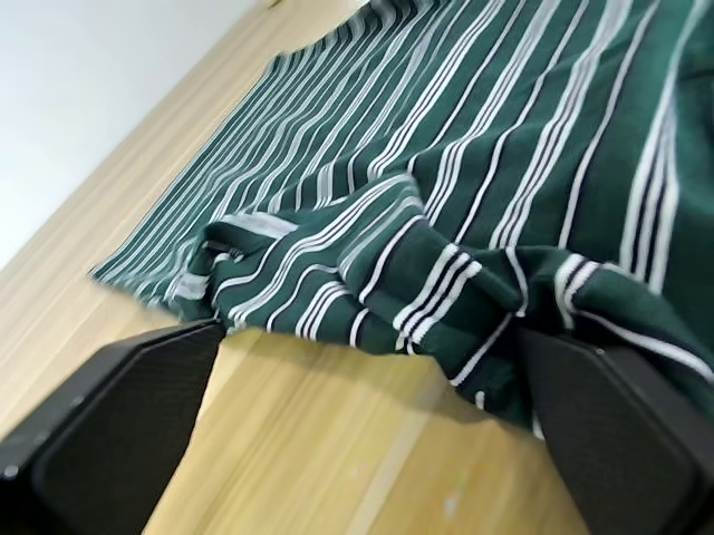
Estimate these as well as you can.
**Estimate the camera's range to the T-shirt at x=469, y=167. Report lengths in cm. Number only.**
13.3

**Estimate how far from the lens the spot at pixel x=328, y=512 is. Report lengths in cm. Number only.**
10.8

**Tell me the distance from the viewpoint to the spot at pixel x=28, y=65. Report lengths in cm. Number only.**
52.2

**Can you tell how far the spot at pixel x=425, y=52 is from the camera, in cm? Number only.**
23.0

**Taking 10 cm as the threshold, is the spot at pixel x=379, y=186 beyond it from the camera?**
yes

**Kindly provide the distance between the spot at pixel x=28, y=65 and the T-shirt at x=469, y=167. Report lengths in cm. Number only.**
76.0

